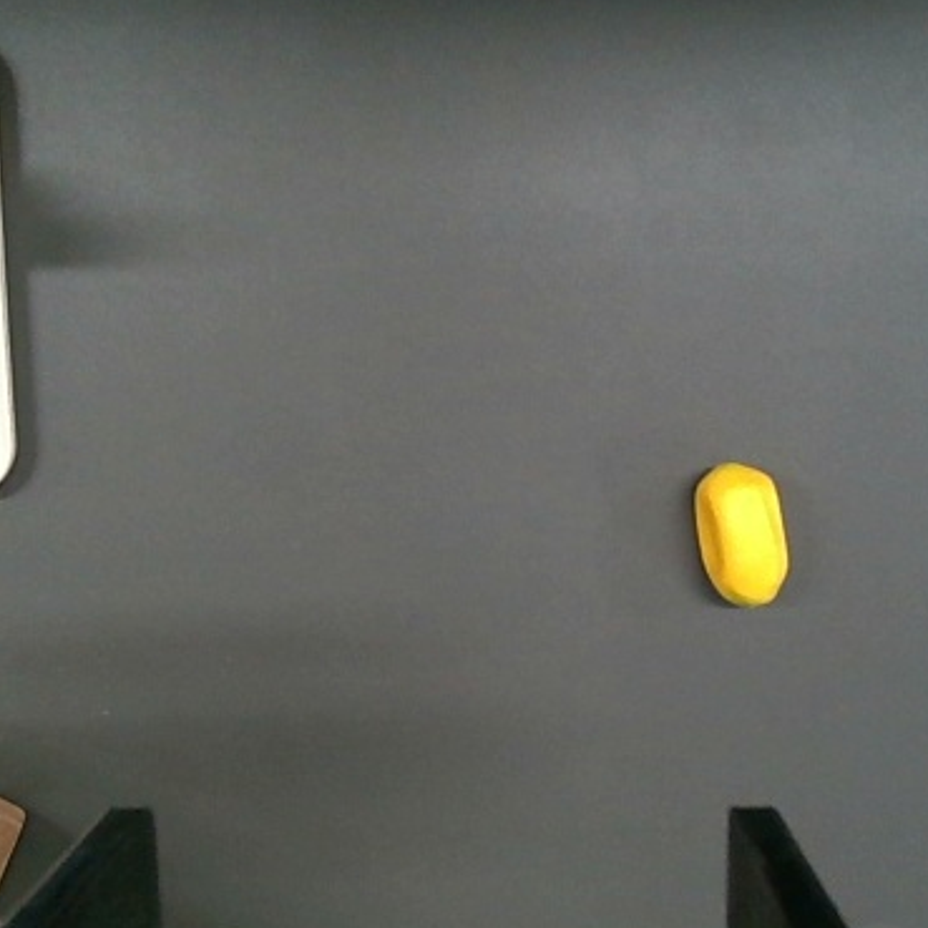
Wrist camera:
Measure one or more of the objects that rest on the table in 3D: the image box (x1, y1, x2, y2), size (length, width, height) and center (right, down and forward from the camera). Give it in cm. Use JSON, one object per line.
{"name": "yellow block", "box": [694, 463, 790, 606], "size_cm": [7.9, 4.3, 4.8], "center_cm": [15.5, 3.8, 54.6]}

